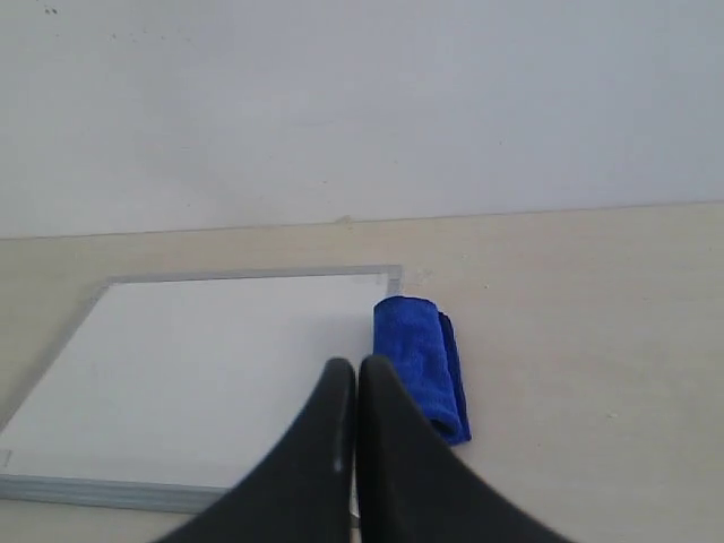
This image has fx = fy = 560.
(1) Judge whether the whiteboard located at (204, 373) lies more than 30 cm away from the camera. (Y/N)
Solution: Y
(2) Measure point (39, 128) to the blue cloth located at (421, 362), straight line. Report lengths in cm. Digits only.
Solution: 59.9
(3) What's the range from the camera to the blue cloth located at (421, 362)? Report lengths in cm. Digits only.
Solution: 51.0
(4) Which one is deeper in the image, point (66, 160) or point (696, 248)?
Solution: point (66, 160)
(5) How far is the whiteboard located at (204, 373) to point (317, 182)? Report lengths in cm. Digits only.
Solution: 28.3
